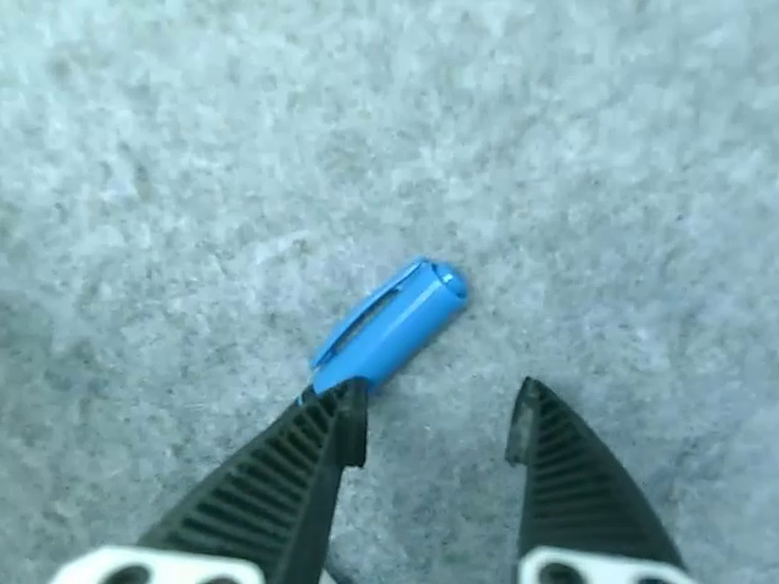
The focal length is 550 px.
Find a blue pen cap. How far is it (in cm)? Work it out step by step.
Position in the image: (390, 326)
Endpoints: (361, 303), (409, 355)
Span in pixels = sqrt((409 - 361)^2 + (355 - 303)^2) = 71 px
Actual span: about 1.5 cm
Depth = focal length * actual span / span in pixels = 550 * 1.5 / 71 = 11.6 cm
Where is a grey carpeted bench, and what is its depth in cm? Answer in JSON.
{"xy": [183, 146], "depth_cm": 11.3}
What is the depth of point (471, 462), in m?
0.14
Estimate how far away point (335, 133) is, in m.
0.11
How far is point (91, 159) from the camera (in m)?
0.12
